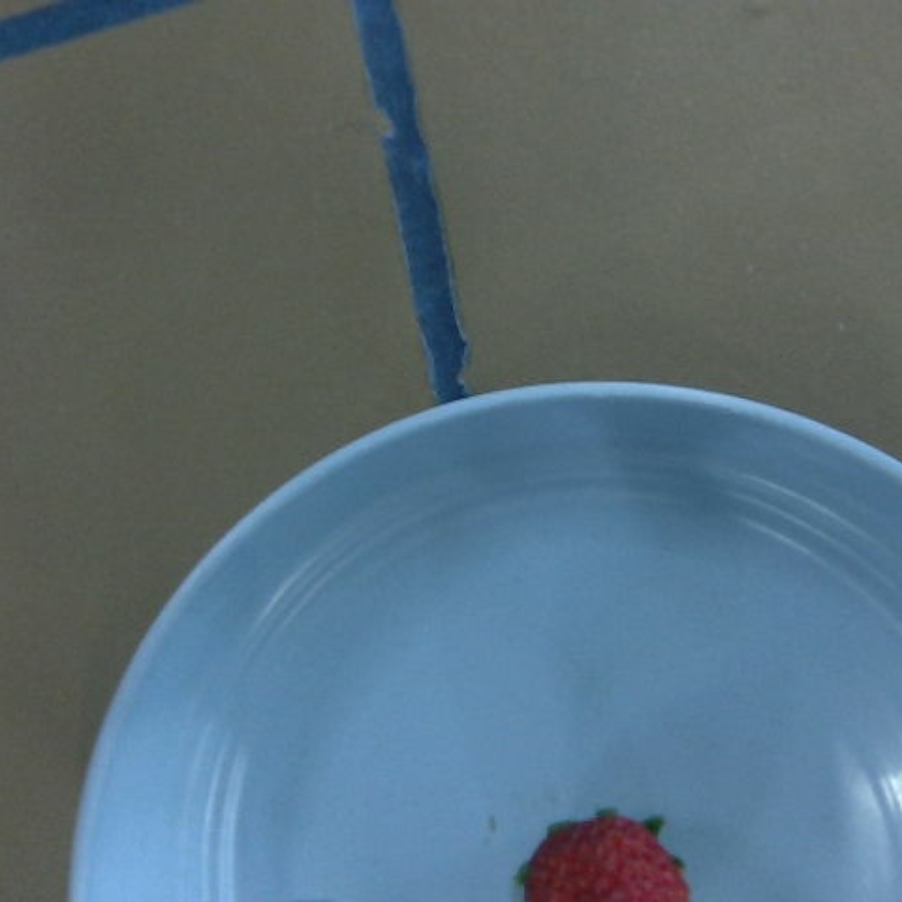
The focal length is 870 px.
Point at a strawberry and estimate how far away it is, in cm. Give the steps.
Position in the image: (604, 863)
Edge pixels: (532, 855), (673, 855)
Span in pixels = 673 - 532 = 141 px
True span: about 2.8 cm
Depth = focal length * true span / span in pixels = 870 * 2.8 / 141 = 17.3 cm
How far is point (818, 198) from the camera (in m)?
0.18
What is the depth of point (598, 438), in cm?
16.6
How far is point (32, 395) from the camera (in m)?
0.20
